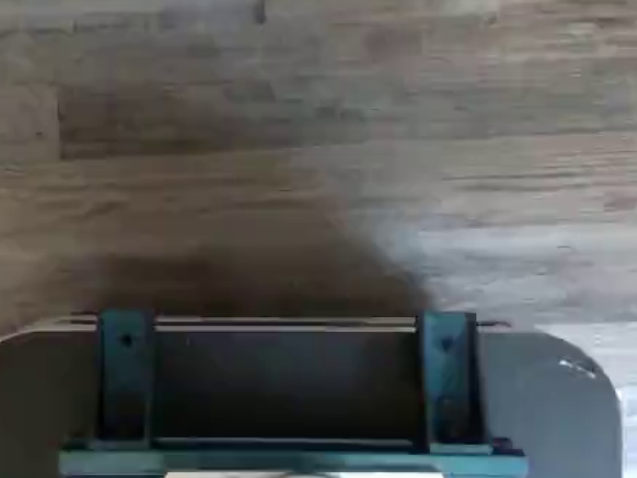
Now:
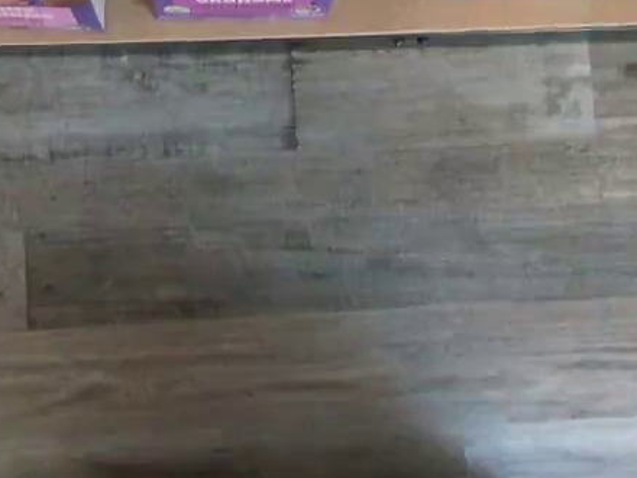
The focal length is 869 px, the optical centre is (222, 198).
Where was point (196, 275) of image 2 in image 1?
[186, 121]
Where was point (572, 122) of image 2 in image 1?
[481, 1]
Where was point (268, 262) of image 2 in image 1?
[241, 111]
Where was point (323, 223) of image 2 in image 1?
[284, 81]
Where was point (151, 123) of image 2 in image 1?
[152, 3]
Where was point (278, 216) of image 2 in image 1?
[250, 75]
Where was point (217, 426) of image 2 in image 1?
[202, 232]
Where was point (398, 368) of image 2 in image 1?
[339, 190]
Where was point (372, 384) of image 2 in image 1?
[319, 202]
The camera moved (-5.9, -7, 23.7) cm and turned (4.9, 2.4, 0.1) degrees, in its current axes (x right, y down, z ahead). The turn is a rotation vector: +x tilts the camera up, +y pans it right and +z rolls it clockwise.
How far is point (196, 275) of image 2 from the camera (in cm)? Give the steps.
Match in image 1: (186, 121)
Lens distortion: small
Corrected for the turn = (186, 121) rotated by (-4.9, -2.4, -0.1) degrees = (150, 196)
Disparity in y = 196 - 275 = -79 px
Pixels from centre = 196 - 198 = -2 px
Depth = (focal length * move down - pixels from centre * move ahead) / disparity = (869 * (-7) - (-2) * 23.7) / (-79) = (-6083 - (-47.4)) / (-79) = -6035.6 / (-79) = 76.4 cm
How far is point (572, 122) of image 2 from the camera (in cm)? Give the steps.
Match in image 1: (481, 1)
Lens distortion: small
Corrected for the turn = (481, 1) rotated by (-4.9, -2.4, -0.1) degrees = (438, 79)
Disparity in x = 438 - 572 = -134 px
Pixels from centre = 438 - 222 = 216 px
Depth = (focal length * move right - pixels from centre * move ahead) / disparity = (869 * (-5.9) - 216 * 23.7) / (-134) = (-5127.1 - 5119.2) / (-134) = -10246.3 / (-134) = 76.5 cm
